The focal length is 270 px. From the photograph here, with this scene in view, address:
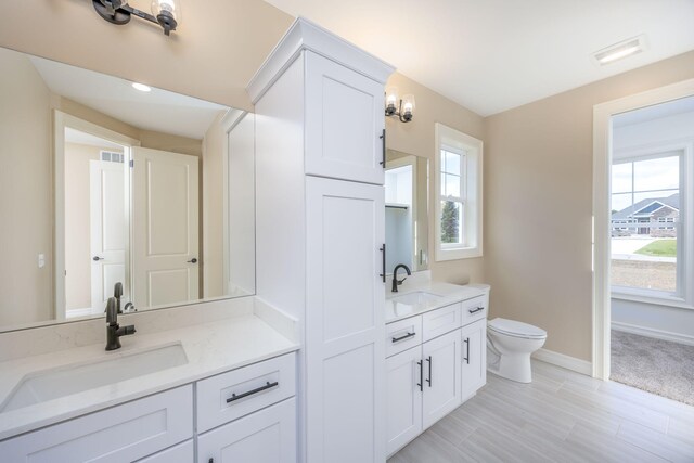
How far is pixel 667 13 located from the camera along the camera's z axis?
1.71 m

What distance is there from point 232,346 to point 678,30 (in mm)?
3411

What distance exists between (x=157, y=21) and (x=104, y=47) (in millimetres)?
260

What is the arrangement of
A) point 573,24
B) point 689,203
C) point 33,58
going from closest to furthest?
point 33,58 → point 573,24 → point 689,203

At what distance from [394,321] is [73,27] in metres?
2.01

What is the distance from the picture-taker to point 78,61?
1148 millimetres

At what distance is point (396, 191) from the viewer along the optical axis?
7.73 feet

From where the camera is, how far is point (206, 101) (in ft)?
4.81

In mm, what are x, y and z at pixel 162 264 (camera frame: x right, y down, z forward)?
(-982, 173, 1429)

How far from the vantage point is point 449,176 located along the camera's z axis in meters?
2.99

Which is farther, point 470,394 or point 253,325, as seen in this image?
point 470,394

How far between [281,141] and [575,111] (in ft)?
9.56

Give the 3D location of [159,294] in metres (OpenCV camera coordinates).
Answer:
(-0.96, 0.32, 1.38)

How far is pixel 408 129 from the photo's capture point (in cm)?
244

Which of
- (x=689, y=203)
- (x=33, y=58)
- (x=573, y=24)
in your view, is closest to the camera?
(x=33, y=58)

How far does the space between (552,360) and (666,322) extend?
1.79 m

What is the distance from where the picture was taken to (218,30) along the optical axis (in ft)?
4.86

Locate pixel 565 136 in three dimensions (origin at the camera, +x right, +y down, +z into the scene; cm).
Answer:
(216, -94, 265)

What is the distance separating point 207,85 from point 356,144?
2.95 feet

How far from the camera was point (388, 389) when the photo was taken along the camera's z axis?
1.53 m

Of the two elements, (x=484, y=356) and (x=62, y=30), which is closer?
(x=62, y=30)

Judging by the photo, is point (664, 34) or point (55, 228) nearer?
point (55, 228)

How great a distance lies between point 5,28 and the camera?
102cm
